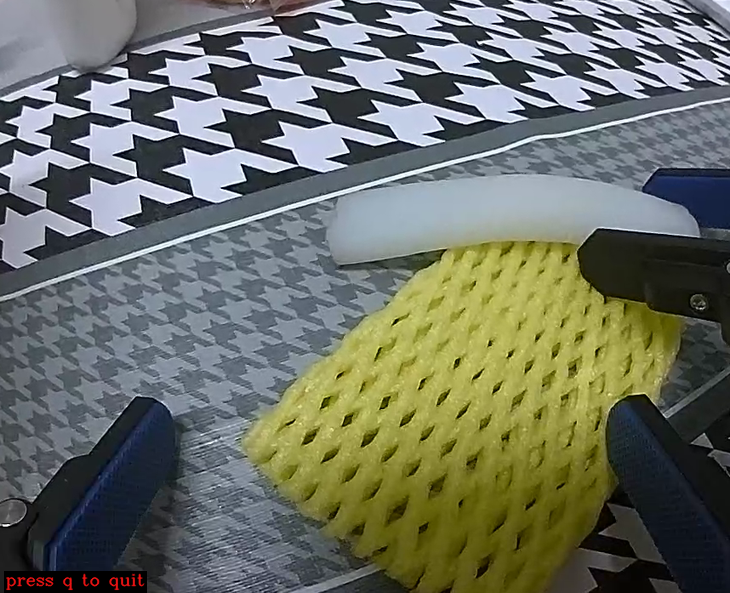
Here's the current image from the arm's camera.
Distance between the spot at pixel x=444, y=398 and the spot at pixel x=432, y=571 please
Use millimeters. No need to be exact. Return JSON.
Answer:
{"value_mm": 40}
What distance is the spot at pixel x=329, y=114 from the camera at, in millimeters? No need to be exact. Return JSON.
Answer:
{"value_mm": 184}
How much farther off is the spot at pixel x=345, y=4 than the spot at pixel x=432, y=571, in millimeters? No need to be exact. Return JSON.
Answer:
{"value_mm": 132}
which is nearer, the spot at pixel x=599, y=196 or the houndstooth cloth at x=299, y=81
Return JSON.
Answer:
{"value": "spot at pixel x=599, y=196"}
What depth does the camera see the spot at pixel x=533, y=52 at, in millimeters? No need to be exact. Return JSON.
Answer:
{"value_mm": 212}
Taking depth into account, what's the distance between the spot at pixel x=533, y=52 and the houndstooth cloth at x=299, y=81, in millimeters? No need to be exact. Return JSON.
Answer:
{"value_mm": 108}
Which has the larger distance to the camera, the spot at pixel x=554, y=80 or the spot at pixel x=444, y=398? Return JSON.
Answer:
{"value": "spot at pixel x=554, y=80"}
